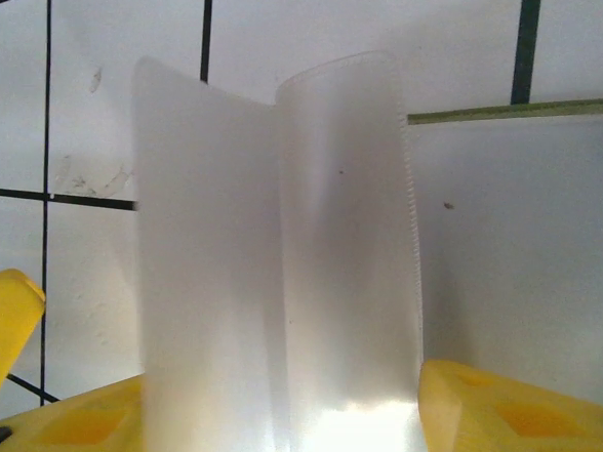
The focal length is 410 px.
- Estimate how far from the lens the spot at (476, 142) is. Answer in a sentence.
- Along the camera's viewing axis, the spot at (476, 142) is 94 mm out.
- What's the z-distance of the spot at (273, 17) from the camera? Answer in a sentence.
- The distance from the camera to the spot at (273, 17) is 128 mm.
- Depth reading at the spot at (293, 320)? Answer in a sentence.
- From where the picture was taken, the spot at (293, 320) is about 118 mm away.
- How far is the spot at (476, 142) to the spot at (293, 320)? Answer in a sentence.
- The straight-line distance between the spot at (476, 142) and the spot at (293, 320) is 68 mm.
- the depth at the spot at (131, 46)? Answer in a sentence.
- From the lens, the spot at (131, 46) is about 161 mm away.
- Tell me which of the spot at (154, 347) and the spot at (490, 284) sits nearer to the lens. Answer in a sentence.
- Comparing the spot at (154, 347) with the spot at (490, 284), the nearer to the camera is the spot at (490, 284).
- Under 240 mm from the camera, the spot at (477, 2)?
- Yes
